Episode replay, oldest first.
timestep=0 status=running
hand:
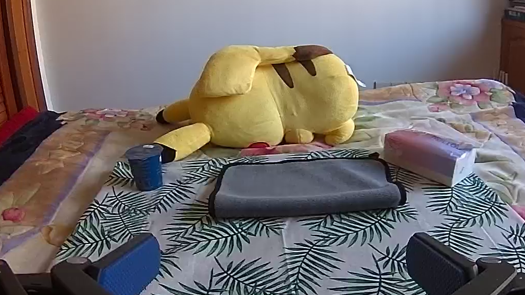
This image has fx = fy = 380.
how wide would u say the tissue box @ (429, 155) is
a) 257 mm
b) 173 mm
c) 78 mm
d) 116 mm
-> c
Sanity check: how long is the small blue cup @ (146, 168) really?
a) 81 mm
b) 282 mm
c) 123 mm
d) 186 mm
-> a
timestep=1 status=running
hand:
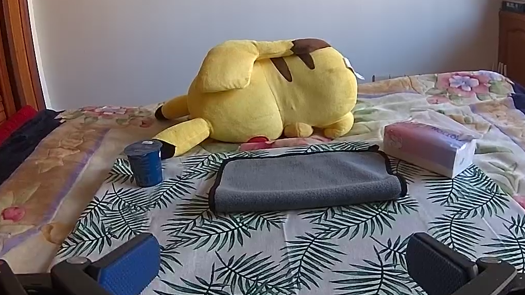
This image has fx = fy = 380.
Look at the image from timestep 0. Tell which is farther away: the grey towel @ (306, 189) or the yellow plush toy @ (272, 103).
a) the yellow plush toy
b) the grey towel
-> a
